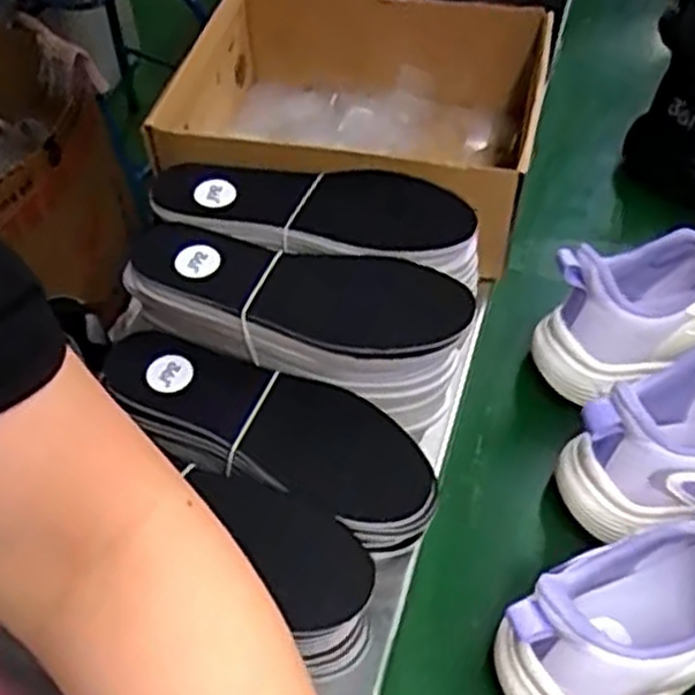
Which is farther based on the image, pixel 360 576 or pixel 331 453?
pixel 331 453

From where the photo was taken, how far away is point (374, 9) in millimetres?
720

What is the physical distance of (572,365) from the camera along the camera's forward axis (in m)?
0.57

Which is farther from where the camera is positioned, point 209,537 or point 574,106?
point 574,106

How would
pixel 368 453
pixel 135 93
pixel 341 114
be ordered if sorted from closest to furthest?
pixel 368 453
pixel 341 114
pixel 135 93

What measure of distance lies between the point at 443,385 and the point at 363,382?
2.35 inches

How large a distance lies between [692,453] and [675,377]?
0.07 meters

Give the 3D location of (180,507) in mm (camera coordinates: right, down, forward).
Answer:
(-57, 55, 298)

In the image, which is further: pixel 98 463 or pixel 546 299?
pixel 546 299

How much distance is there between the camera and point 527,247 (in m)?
0.70

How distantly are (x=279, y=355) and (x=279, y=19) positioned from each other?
0.37m

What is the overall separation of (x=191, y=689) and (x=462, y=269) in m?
0.34

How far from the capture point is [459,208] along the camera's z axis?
0.55 meters

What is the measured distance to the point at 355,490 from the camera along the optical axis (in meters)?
0.46

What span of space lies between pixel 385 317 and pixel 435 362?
38 millimetres

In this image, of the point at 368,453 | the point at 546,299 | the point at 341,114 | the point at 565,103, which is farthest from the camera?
the point at 565,103

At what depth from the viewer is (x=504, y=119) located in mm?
733

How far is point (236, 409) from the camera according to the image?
50.8 centimetres

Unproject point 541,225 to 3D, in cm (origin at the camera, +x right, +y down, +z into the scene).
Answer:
(16.1, -10.1, 71.7)

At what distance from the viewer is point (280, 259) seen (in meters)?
0.52

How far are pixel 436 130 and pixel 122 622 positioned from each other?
54.9cm

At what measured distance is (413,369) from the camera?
1.610 ft

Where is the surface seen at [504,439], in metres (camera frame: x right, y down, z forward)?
(0.104, 0.061, 0.571)
